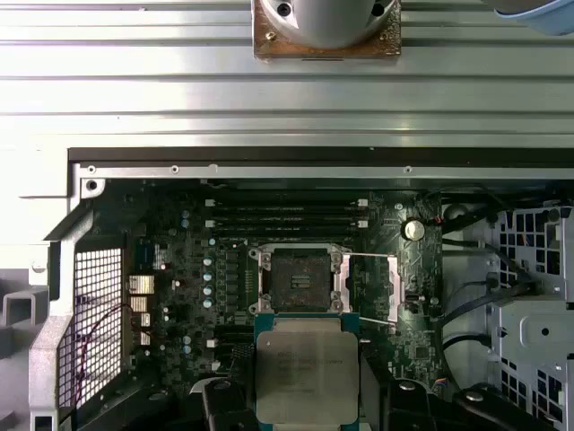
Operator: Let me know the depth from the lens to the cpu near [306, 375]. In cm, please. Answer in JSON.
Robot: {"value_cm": 14.9}
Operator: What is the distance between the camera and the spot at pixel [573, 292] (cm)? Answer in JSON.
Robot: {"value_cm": 27.0}
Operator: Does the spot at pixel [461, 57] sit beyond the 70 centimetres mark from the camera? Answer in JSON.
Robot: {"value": false}
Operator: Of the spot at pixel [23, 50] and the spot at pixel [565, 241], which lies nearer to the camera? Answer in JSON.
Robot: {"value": "spot at pixel [565, 241]"}
